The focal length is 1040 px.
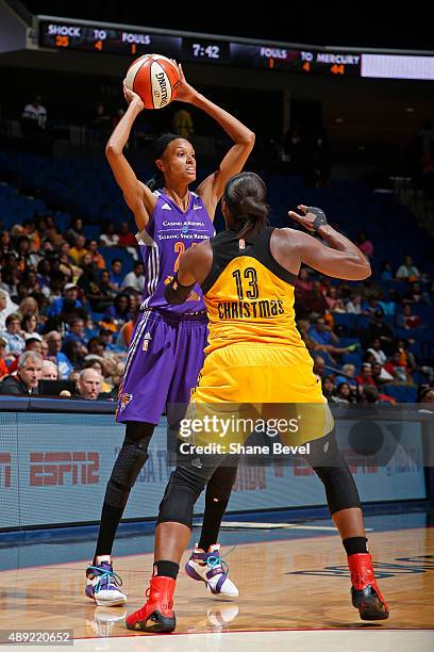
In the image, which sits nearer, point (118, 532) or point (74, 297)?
point (118, 532)

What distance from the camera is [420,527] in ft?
30.0

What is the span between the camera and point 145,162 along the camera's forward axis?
20641mm

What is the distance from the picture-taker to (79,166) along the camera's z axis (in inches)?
801

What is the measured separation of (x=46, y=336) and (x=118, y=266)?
4416 millimetres

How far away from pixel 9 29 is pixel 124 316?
21.9 feet

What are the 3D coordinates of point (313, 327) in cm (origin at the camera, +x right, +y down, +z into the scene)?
(160, 3, 1725)

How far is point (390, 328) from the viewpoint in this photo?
18656mm

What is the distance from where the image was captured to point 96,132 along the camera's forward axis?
21.4 metres

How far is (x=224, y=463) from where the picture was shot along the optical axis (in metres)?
5.05

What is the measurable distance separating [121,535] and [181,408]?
125 inches

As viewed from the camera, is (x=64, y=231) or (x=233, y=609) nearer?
(x=233, y=609)

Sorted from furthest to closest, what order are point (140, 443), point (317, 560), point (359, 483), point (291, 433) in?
point (359, 483)
point (317, 560)
point (140, 443)
point (291, 433)

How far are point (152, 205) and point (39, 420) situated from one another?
3.21 m

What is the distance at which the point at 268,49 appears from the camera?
20.2 m

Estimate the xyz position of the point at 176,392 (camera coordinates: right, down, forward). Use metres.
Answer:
(-0.21, 0.33, 5.20)

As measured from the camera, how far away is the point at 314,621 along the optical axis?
14.2ft

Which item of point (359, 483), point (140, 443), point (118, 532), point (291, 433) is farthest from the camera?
point (359, 483)

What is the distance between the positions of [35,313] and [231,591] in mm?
8099

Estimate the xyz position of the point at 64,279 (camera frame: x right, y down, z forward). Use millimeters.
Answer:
(-2158, -654, 14641)

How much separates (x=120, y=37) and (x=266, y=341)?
15.7m

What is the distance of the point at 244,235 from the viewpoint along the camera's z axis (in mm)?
4324

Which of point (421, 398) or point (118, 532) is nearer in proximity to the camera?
point (118, 532)
